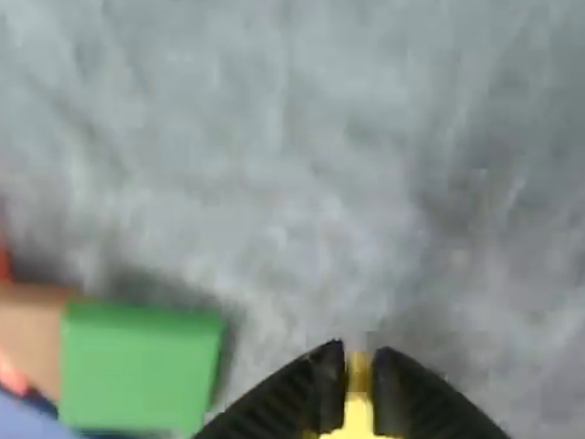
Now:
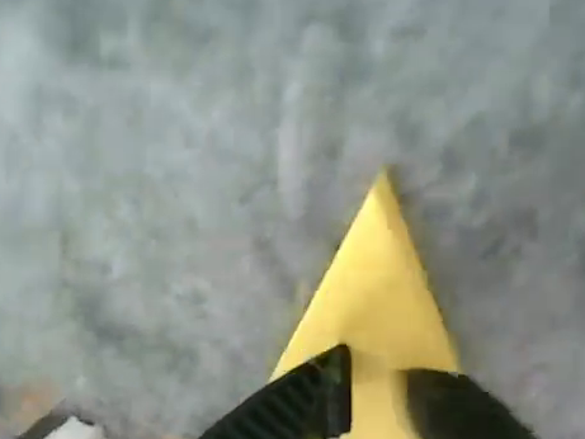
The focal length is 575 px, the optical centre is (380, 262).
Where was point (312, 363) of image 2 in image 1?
on the gripper
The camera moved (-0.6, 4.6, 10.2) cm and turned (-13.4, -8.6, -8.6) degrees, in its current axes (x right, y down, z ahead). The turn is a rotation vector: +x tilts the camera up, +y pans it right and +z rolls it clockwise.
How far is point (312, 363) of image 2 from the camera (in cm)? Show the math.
Match in image 1: it moves with the camera, so can't triangulate
Estimated depth: about 11.1 cm
